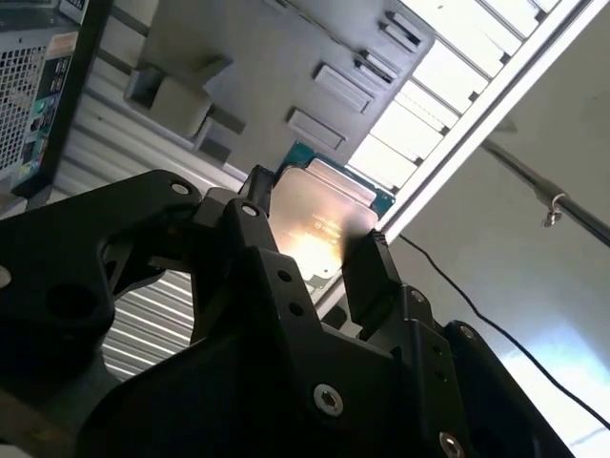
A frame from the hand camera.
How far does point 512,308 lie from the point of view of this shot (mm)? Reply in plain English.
The z-distance from the camera to point 512,308 is 1669 mm.

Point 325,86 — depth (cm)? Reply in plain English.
In camera coordinates, point 325,86 has a depth of 34.4 cm.

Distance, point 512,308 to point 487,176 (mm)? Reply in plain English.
The Euclidean distance from point 512,308 to point 487,176 measures 699 mm.

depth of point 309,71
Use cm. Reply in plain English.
The camera is separated from point 309,71 by 34.5 cm.

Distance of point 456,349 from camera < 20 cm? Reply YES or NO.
YES

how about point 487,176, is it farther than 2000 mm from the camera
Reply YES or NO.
NO

